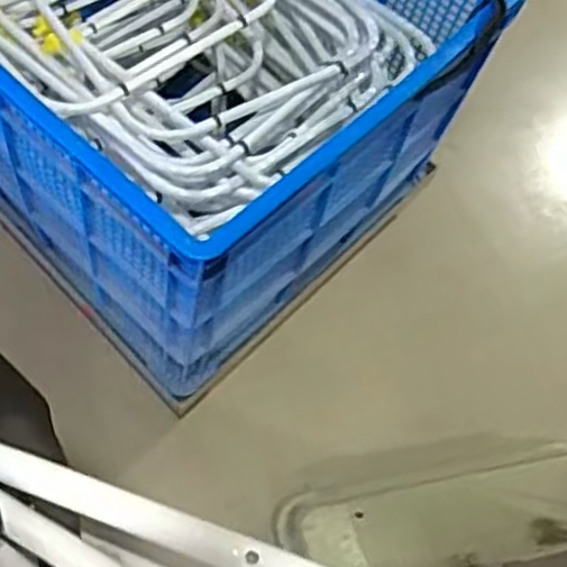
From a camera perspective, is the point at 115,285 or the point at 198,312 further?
the point at 115,285

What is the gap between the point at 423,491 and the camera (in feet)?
4.569

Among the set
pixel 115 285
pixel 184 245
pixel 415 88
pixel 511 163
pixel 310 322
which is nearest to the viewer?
pixel 184 245

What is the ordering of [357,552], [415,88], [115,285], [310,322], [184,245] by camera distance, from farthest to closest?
[310,322] > [357,552] > [115,285] > [415,88] > [184,245]

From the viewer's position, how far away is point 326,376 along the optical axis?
158.2cm

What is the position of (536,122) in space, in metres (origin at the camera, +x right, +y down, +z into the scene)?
(0.571, -0.375, 1.889)

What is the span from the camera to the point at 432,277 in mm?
1694

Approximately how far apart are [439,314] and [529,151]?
45.3 centimetres

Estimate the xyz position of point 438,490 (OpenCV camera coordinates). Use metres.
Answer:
(0.243, 0.331, 1.390)

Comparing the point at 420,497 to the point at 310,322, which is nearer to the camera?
the point at 420,497

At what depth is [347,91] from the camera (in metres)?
1.249

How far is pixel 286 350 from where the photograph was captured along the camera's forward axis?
1567 millimetres

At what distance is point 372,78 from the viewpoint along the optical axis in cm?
127.3

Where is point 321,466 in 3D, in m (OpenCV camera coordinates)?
(0.059, 0.315, 1.452)

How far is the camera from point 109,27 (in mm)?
1274

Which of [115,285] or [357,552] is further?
[357,552]

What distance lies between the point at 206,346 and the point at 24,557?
81.9cm

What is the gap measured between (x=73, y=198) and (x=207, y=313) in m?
0.241

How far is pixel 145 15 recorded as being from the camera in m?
1.297

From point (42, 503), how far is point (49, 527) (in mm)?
12

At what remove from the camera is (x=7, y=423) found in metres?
0.368

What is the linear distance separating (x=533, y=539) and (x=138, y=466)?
0.640 metres

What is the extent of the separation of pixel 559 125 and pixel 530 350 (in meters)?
0.559
